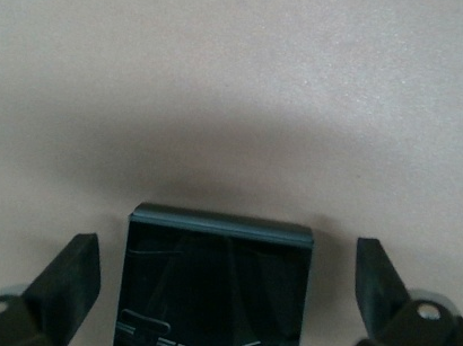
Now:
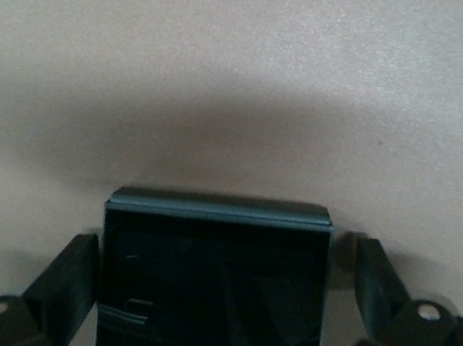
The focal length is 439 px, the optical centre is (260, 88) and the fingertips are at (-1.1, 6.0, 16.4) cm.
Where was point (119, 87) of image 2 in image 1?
[124, 103]
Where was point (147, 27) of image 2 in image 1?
[149, 48]
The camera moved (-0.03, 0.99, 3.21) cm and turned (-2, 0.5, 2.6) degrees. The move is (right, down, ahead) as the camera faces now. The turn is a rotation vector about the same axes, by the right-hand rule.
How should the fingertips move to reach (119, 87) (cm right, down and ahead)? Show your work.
Match in image 1: (124, 103)
Lens distortion: small
Without the rotation = (124, 103) rotated by (2, -0.5, -2.6) degrees = (120, 94)
Parallax in y = 94 - 87 = 7 px, too small to triangulate
Estimated depth ≈ 15.3 cm
Right of the camera = (x - centre x) * depth / focal length = (119 - 260) * 15.3 / 439 = -4.9 cm
Down from the camera = (y - centre y) * depth / focal length = (87 - 88) * 15.3 / 439 = 0.0 cm
From the fingertips = (right, down, depth) - fingertips = (-4.9, 0.0, 15.3) - (-1.1, 6.0, 16.4) = (-3.8, -6.0, -1.1) cm
Between the fingers? no
